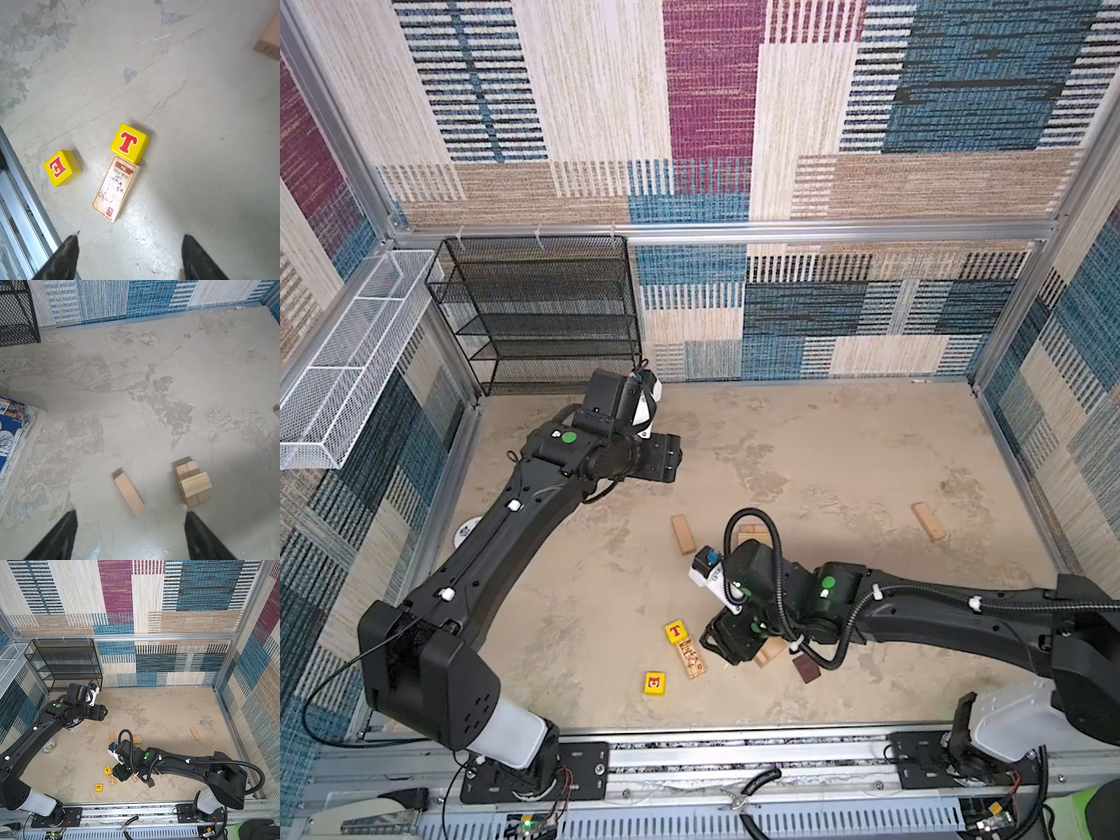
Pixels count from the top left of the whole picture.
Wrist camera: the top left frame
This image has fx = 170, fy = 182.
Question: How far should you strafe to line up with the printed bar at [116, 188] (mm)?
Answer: Left by 12 millimeters.

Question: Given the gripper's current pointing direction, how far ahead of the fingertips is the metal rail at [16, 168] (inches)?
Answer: 5.3 inches.

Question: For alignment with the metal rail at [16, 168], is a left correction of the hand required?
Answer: Yes.

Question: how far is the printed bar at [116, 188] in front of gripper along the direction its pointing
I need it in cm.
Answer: 7.6 centimeters.

